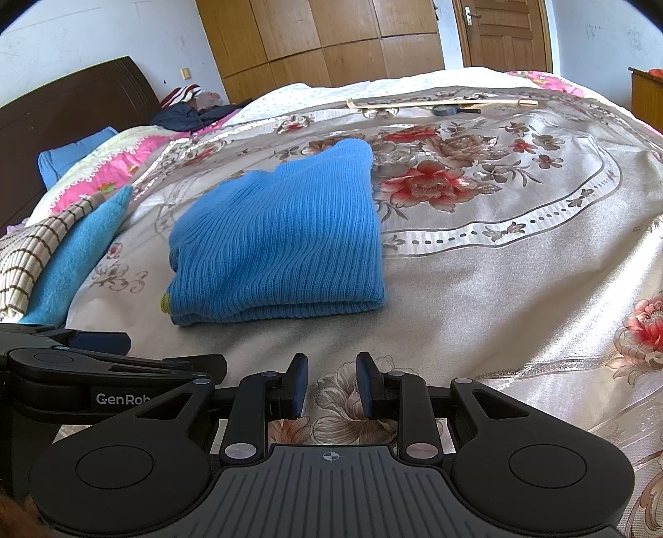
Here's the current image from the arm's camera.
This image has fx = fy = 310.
Operator: I'm trying to tell which is farther from the camera, pixel (501, 46) or the bedspread seen at (497, 289).
Robot: Pixel (501, 46) is farther.
Operator: How far does the bedspread seen at (497, 289) sit from pixel (501, 46)? (Unit: m)
Robot: Looks like 2.932 metres.
Operator: how far is it pixel (127, 143) to pixel (167, 81)
(Unit: m)
Robot: It's about 1.045 metres.
Operator: When you look at this picture and think about how far things are from the camera, which would you say is nearer, pixel (199, 106) or pixel (127, 143)?
Robot: Pixel (127, 143), it seems.
Operator: Please tell me the depth of pixel (412, 351) as seen from the camera. (Unit: m)
Robot: Roughly 0.173 metres.
Operator: Quick one: depth of pixel (167, 81)? (Unit: m)
Robot: It's 1.400 metres away.
